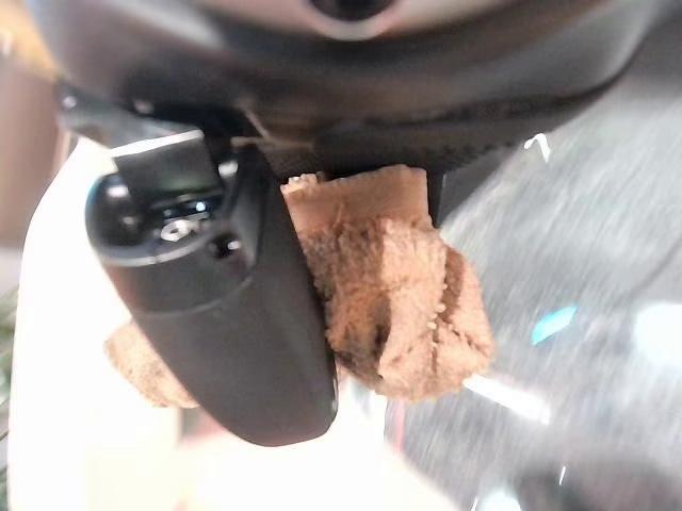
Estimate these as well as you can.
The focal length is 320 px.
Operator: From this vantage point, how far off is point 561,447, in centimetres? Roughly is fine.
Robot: ~16 cm
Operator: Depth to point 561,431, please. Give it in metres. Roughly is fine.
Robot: ~0.16 m
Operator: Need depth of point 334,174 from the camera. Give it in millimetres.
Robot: ~80 mm
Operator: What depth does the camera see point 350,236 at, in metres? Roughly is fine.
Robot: ~0.08 m
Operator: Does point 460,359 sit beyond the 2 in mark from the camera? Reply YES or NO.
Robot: YES
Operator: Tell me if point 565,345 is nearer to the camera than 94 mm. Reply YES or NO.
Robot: NO
